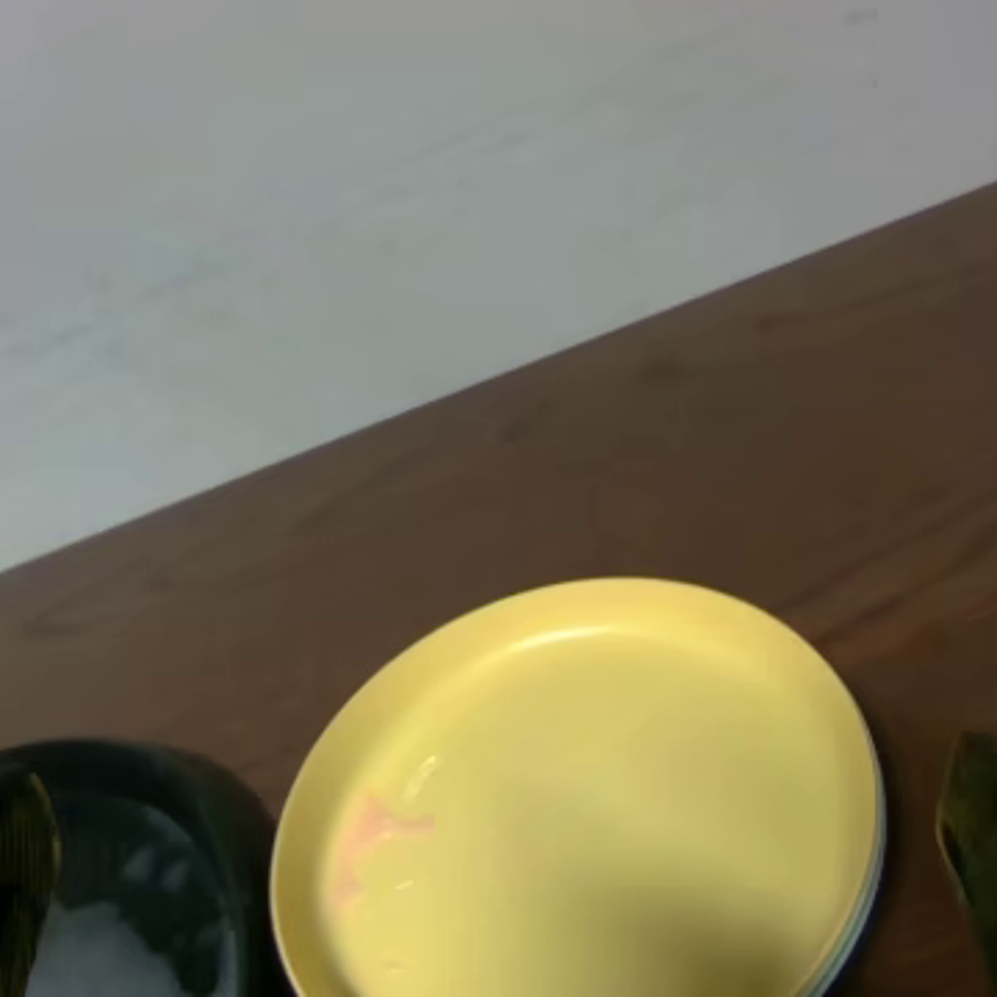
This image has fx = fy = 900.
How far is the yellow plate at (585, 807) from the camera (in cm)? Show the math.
Physical span: about 19.0 cm
Opposite edges: (294, 787), (879, 787)
Span in pixels = 879 - 294 = 585 px
Depth = focal length * physical span / span in pixels = 900 * 19.0 / 585 = 29.2 cm
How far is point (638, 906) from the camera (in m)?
0.259
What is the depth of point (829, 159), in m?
0.589
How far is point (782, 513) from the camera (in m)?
0.401
